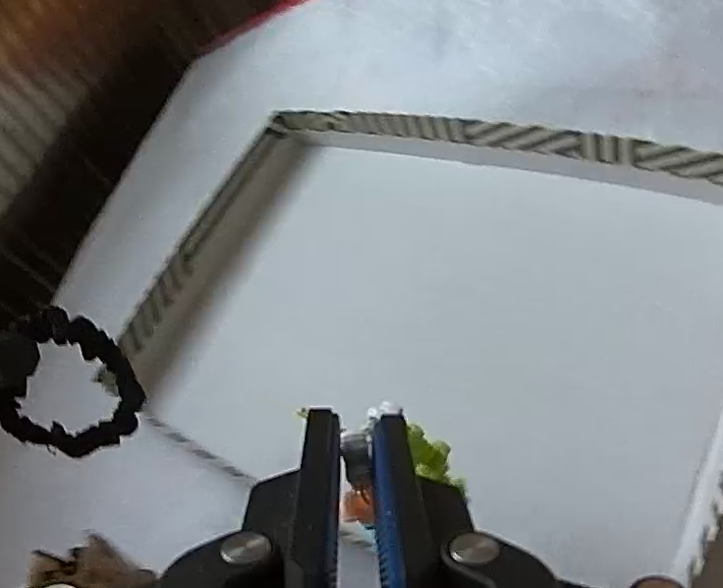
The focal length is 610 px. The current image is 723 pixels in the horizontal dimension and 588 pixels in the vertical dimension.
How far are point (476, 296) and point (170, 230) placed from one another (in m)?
0.251

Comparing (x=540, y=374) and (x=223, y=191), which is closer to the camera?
(x=540, y=374)

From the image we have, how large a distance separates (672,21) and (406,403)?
277mm

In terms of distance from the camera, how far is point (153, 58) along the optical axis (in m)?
0.635

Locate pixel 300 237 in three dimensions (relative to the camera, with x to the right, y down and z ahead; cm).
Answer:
(-3.9, -3.6, 38.4)

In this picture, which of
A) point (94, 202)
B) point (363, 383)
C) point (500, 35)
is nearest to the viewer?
point (363, 383)

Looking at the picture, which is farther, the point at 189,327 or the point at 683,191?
the point at 189,327

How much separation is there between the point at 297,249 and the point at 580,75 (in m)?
0.209

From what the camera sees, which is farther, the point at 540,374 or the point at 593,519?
the point at 540,374

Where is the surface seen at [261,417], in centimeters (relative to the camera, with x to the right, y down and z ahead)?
(-5.4, 6.7, 32.1)

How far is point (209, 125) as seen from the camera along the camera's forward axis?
49.4 cm

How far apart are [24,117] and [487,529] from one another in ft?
1.793

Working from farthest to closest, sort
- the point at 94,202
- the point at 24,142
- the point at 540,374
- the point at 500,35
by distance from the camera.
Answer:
the point at 94,202 > the point at 24,142 > the point at 500,35 > the point at 540,374

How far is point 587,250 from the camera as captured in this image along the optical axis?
0.298 m

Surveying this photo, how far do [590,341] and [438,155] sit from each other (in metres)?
0.159

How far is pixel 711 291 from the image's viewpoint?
258mm

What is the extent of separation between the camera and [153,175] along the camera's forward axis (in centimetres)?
49.3

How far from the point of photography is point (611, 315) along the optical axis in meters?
0.274

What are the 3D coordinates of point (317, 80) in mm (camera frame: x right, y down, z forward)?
(-33, -163, 440)

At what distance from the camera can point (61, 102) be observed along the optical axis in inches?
21.47

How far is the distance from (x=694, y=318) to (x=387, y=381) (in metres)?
0.156

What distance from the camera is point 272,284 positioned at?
1.220 ft

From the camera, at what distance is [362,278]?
1.138 ft
